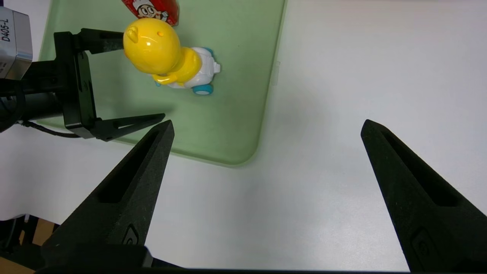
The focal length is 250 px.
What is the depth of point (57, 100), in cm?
24.8
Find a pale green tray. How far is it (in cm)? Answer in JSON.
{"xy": [230, 26], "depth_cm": 32.9}
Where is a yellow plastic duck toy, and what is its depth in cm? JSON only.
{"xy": [183, 67], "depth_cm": 28.1}
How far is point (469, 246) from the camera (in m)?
0.06
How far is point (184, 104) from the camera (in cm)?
33.7
